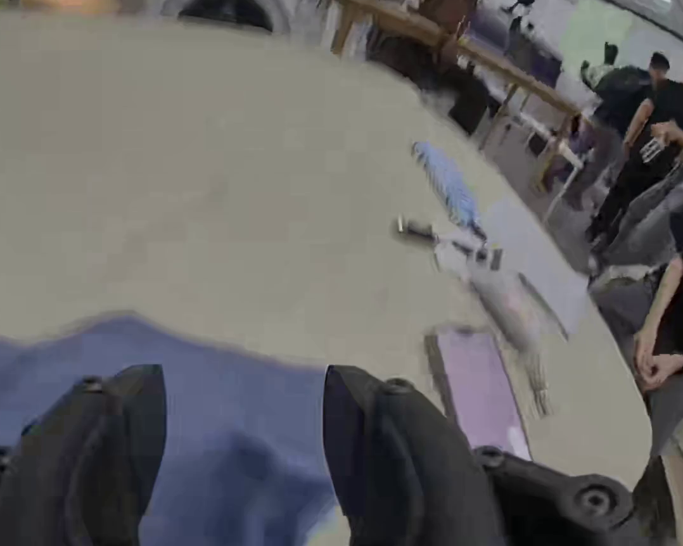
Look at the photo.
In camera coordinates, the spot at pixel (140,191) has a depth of 28.4 cm.
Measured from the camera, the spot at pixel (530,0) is 286.8 cm away.
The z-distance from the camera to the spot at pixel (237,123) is 42.4 cm.
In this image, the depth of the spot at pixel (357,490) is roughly 8.5 cm.
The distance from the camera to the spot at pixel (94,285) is 21.3 cm.
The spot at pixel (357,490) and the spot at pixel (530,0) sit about 452.8 cm from each other.
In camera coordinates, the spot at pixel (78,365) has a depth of 17.3 cm.
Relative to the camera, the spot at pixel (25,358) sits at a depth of 15.6 cm.
